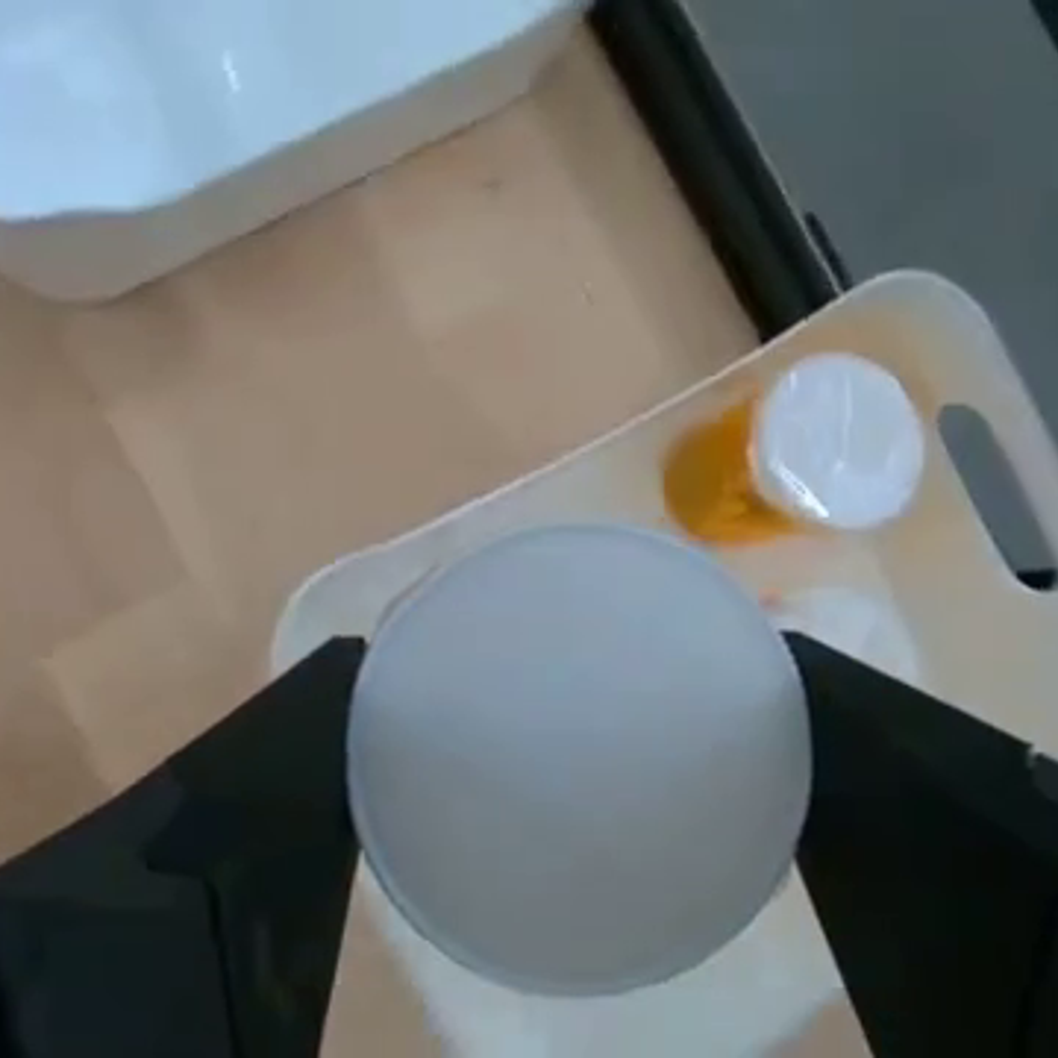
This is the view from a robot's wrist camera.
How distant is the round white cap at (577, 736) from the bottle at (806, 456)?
6.4 inches
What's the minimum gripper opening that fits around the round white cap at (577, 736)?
1.7 inches
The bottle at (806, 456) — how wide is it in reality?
1.5 inches
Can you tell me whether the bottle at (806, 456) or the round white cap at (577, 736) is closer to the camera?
the round white cap
